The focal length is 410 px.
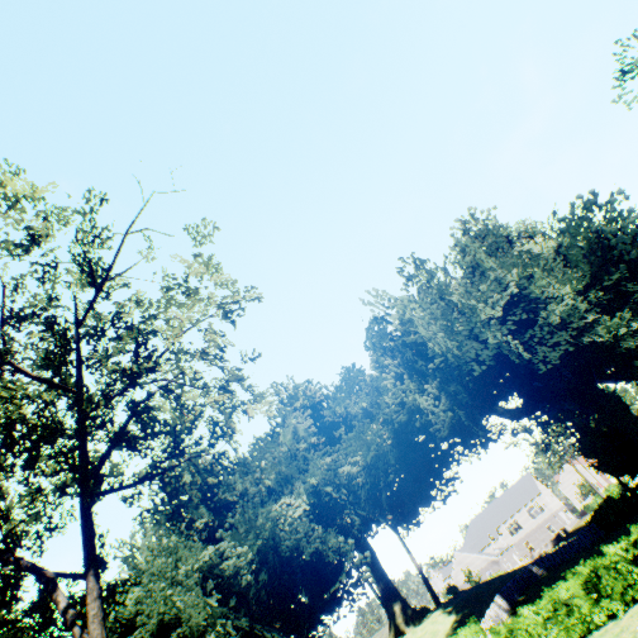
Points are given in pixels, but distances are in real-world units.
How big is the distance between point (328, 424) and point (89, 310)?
36.4 meters

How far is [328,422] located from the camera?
46.5m

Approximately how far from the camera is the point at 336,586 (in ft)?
97.5

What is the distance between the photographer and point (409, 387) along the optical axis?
1136 inches

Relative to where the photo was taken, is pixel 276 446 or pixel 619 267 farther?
pixel 276 446

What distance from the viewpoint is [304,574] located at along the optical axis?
34.5 m

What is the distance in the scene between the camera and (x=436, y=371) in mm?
28108

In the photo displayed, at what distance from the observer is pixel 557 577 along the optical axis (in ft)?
91.6

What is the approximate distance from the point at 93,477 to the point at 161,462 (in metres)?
2.32

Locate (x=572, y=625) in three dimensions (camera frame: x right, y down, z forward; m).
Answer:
(10.13, 12.25, 14.44)

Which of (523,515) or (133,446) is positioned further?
(523,515)

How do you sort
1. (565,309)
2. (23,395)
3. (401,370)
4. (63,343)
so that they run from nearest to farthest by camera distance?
1. (23,395)
2. (63,343)
3. (565,309)
4. (401,370)

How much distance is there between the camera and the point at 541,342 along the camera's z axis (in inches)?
936

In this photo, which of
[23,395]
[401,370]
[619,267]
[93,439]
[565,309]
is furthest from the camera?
[401,370]

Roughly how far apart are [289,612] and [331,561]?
4.69 m

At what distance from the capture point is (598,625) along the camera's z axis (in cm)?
1406

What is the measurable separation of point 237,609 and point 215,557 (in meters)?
11.4

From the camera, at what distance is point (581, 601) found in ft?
47.5

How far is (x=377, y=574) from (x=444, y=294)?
31691mm

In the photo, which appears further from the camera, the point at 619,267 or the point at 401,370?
the point at 401,370

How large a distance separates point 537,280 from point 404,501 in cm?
2772

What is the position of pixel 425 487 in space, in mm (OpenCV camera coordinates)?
(11517, 18157, 41210)

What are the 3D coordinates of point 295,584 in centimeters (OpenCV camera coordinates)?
(-202, 2369, 3458)
